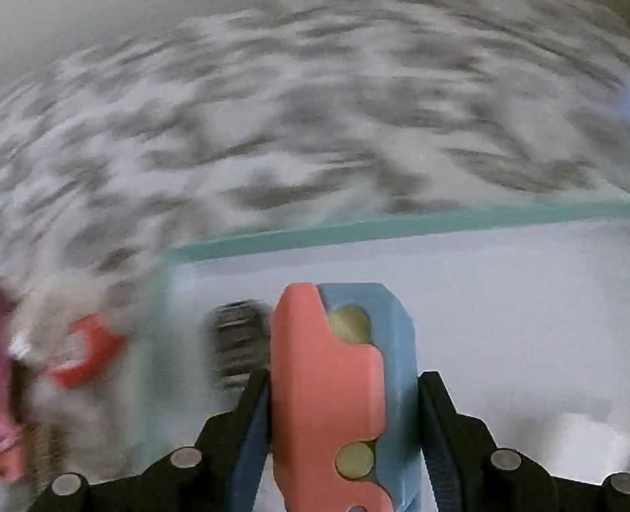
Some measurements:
salmon-and-blue block pixel: (327,404)
camera range to the patterned cloth at (267,122): 27.9 cm
